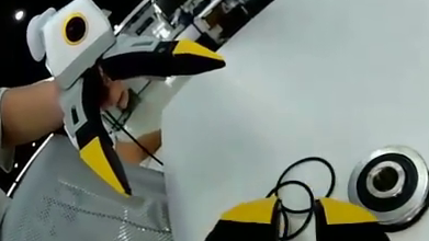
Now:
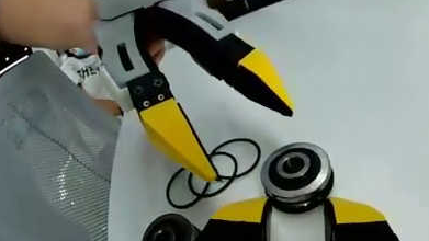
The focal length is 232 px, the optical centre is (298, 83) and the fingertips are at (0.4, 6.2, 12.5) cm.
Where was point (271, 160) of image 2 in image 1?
[356, 179]
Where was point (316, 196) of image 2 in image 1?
[421, 206]
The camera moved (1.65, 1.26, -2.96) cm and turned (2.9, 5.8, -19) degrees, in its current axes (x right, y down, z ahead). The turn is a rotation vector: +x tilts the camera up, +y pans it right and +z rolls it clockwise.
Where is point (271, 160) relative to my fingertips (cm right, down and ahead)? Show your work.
Same point in image 1: (356, 179)
Lens distortion: too large to triangulate
Depth ≈ 13.7 cm
Right of the camera ≈ -1.7 cm
Down from the camera ≈ 4.8 cm
Offset = (right, down, depth) - fingertips = (-1.7, 4.8, 13.7) - (0.4, 6.2, 12.5) = (-2.1, -1.4, 1.2) cm
Is that point where the fingertips would close? maybe
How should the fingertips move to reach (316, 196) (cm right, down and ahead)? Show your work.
Same point in image 1: (421, 206)
Lens distortion: too large to triangulate
Depth ≈ 11.7 cm
Right of the camera ≈ 1.0 cm
Down from the camera ≈ 6.3 cm
Offset = (right, down, depth) - fingertips = (1.0, 6.3, 11.7) - (0.4, 6.2, 12.5) = (0.6, 0.1, -0.8) cm
Is that point where the fingertips would close? yes
